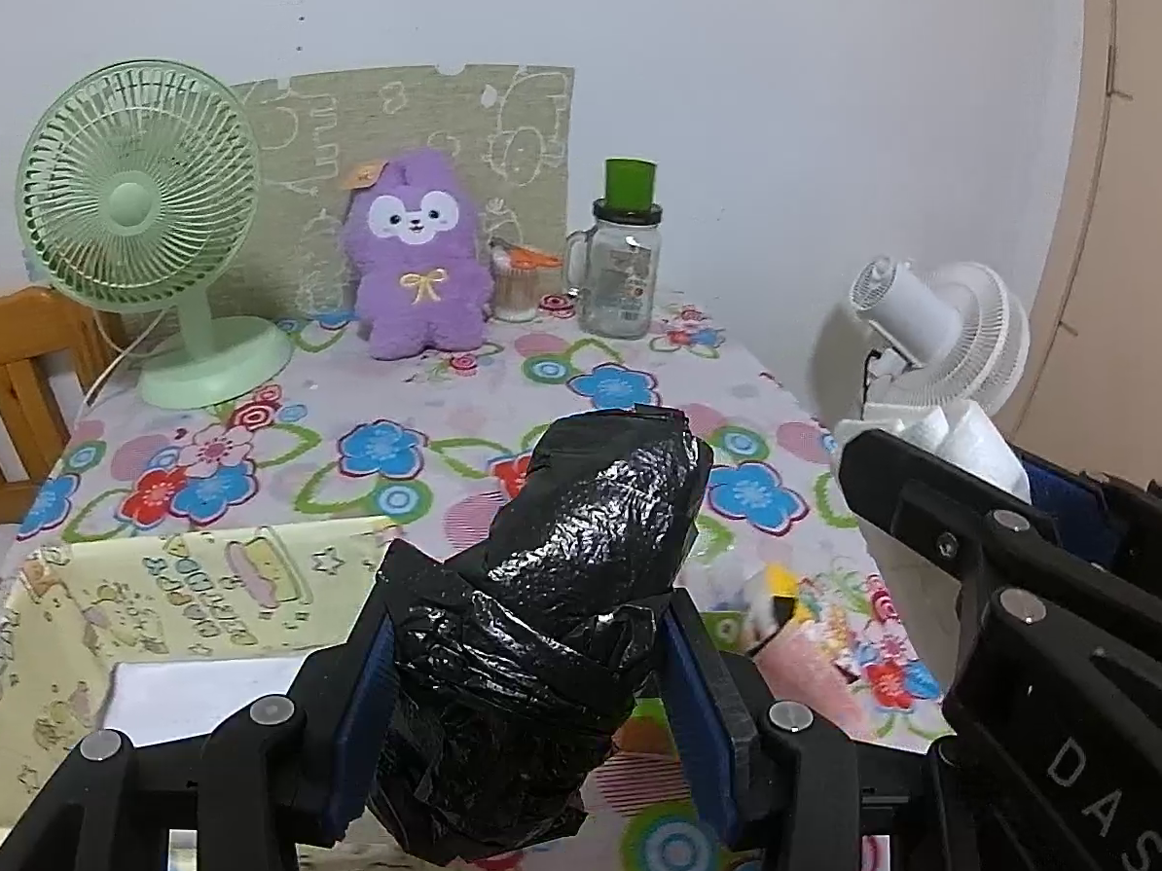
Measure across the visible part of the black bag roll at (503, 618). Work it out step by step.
True span ~ 5.3 cm
Edge pixels: (378, 576), (648, 668)
Apparent span = sqrt((648 - 378)**2 + (668 - 576)**2) = 285 px
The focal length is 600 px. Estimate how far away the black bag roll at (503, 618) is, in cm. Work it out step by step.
Distance from the camera = focal length * true span / apparent span = 600 * 5.3 / 285 = 11.2 cm
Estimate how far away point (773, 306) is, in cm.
81.9
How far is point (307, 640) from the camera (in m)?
0.278
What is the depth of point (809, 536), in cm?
38.6
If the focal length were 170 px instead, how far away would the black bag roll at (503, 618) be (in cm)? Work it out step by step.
Distance from the camera = focal length * true span / apparent span = 170 * 5.3 / 285 = 3.2 cm
